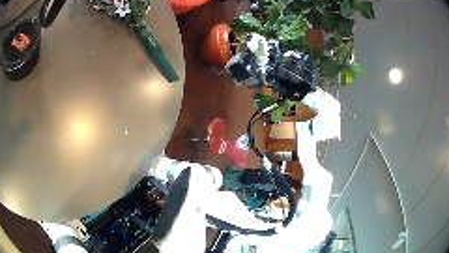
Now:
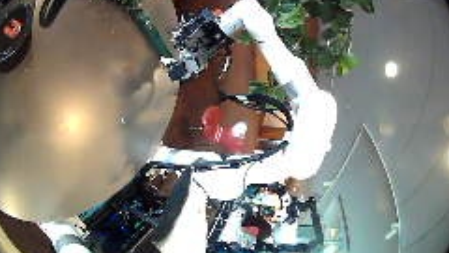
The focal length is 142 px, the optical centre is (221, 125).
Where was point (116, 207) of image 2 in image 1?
[117, 214]
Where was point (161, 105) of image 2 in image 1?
[164, 118]
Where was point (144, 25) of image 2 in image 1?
[148, 41]
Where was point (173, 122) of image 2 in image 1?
[175, 134]
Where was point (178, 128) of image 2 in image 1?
[181, 139]
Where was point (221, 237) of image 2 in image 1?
[225, 250]
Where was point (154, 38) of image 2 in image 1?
[156, 53]
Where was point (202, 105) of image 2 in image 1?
[207, 118]
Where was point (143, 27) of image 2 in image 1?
[146, 43]
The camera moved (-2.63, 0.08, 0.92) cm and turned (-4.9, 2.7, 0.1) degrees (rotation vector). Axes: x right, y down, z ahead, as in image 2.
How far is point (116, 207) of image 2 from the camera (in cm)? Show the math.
In image 1: (117, 214)
Lens distortion: too large to triangulate
Depth ~ 39.1 cm
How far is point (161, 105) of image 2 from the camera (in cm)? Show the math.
In image 1: (164, 118)
Lens distortion: small
Without the rotation = (164, 118) rotated by (4.9, -2.7, -0.1) degrees = (156, 106)
Disparity in x = 156 - 161 = -5 px, too small to triangulate
Depth ~ 52.2 cm
